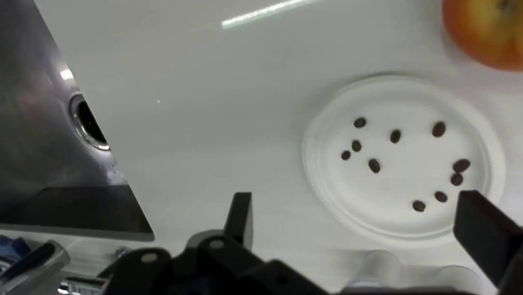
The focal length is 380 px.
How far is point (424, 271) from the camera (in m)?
0.343
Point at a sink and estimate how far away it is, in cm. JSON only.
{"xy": [29, 125], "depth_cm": 82.9}
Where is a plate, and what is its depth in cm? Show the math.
Position in the image: (405, 172)
Opposite edges: (334, 217), (468, 103)
Size in the image = √((468 − 334)² + (217 − 103)²) = 176 px
Actual size ≈ 14.5 cm
Depth = focal length × actual size / size in the image = 380 × 14.5 / 176 = 31.3 cm
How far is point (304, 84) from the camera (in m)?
0.305
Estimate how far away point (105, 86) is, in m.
0.410
